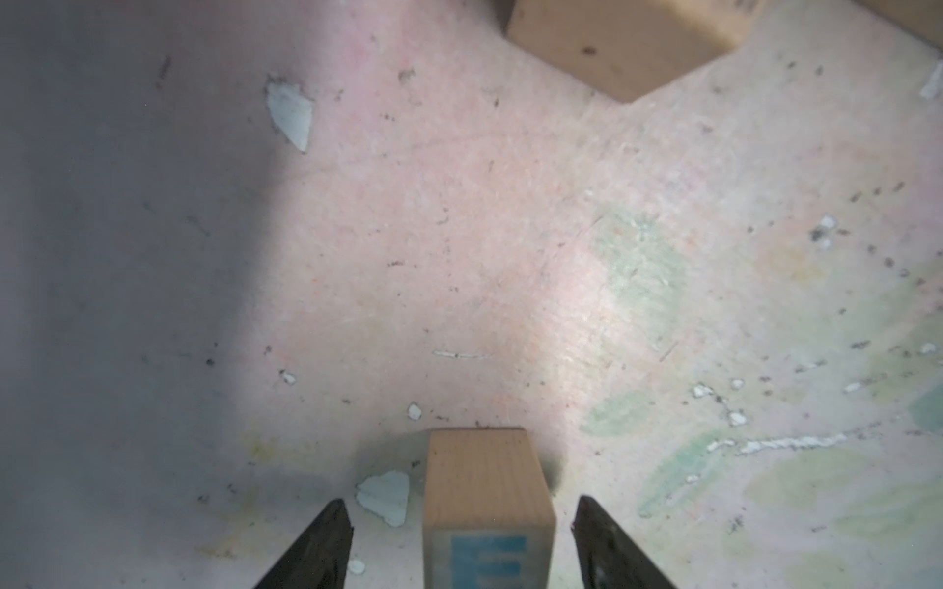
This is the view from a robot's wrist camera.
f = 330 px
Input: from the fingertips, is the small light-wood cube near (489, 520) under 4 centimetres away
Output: yes
